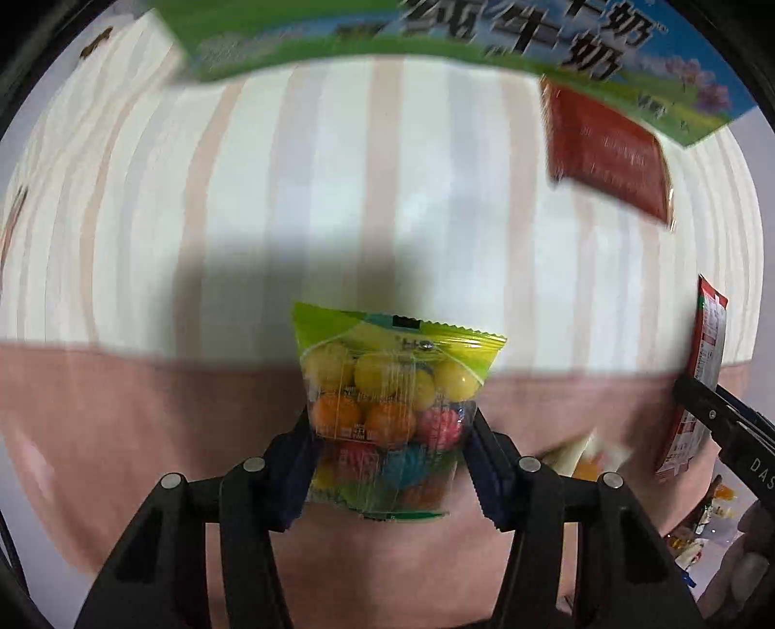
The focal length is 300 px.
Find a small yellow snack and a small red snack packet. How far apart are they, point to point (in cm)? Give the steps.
Small yellow snack: at (456, 383), depth ≈ 8.5 cm
Small red snack packet: at (596, 147), depth ≈ 10.6 cm
Gap across the image ≈ 14.3 cm
Depth gap = 10.6 - 8.5 = 2.1 cm
Total distance = sqrt(gap across the image^2 + depth gap^2) = sqrt(14.3^2 + 2.1^2) = 14.5 cm
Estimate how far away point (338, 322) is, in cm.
8.7
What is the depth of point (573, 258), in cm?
11.8
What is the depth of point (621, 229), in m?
0.117
